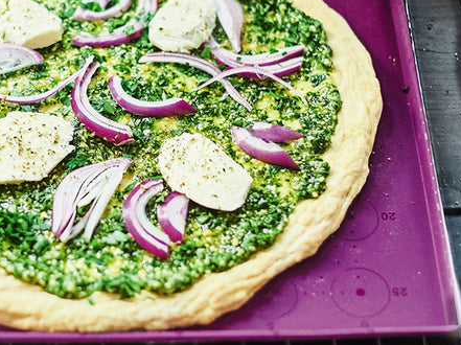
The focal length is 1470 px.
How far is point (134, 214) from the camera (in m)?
0.839
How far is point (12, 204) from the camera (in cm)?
84.7
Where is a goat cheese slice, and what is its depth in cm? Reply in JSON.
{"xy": [22, 146], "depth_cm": 85.4}
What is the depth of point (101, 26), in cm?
94.1
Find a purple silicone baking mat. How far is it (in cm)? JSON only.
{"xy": [292, 304], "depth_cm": 81.7}
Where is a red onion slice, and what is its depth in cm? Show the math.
Location: (200, 66)
Opposite edges: (151, 51), (252, 107)
Size in pixels = sqrt((252 - 151)^2 + (107 - 51)^2) = 115 px
Real size ≈ 7.2 cm
Distance = focal length * real size / size in pixels = 1470 * 7.2 / 115 = 92.0 cm
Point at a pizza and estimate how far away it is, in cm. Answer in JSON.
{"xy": [110, 124], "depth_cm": 87.7}
